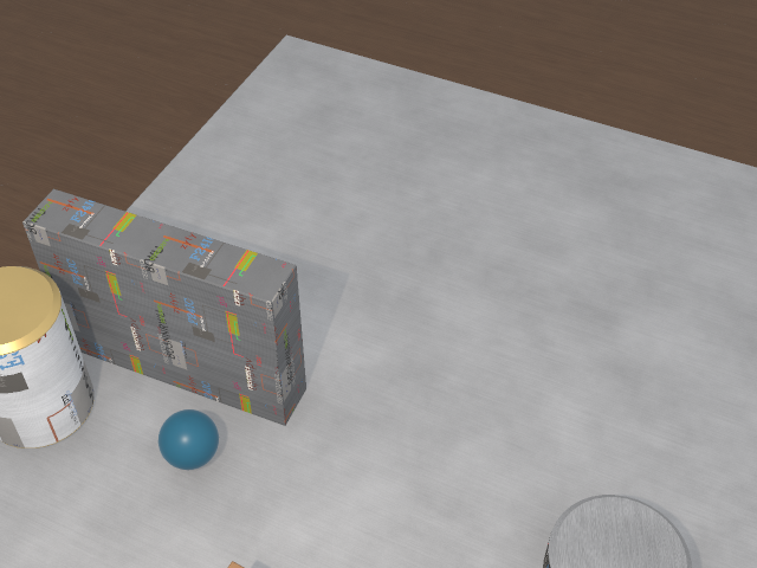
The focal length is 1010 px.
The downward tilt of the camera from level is 48°.
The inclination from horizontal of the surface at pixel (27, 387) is 90°.
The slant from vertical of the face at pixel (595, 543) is 90°.
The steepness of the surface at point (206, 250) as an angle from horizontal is 0°.
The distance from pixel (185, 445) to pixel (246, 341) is 8 centimetres.
